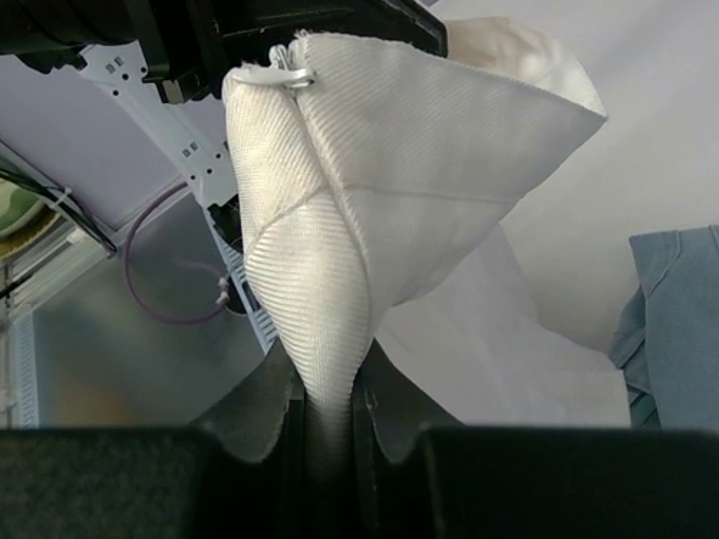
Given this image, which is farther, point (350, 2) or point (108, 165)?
point (108, 165)

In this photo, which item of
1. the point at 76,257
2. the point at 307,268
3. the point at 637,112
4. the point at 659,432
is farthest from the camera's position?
the point at 76,257

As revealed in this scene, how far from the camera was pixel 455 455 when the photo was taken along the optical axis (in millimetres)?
34

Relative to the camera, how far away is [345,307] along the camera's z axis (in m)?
0.102

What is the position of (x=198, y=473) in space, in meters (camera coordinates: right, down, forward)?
(-0.009, 0.012, 0.033)

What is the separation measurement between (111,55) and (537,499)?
564mm

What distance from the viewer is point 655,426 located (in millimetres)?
386

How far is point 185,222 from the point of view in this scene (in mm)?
858

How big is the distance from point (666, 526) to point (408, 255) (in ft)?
0.286

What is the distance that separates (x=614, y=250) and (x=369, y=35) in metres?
0.436

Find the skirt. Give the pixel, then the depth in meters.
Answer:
(402, 161), 0.112 meters

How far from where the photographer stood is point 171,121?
0.538 meters

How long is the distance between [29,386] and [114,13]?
77.7 centimetres

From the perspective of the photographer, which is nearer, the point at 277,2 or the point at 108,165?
the point at 277,2

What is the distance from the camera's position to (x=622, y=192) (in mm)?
582

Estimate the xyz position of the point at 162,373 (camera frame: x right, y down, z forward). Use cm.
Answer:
(-25.3, 13.3, 71.4)

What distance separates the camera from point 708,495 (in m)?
0.033

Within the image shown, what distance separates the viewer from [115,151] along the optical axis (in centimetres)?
85.0
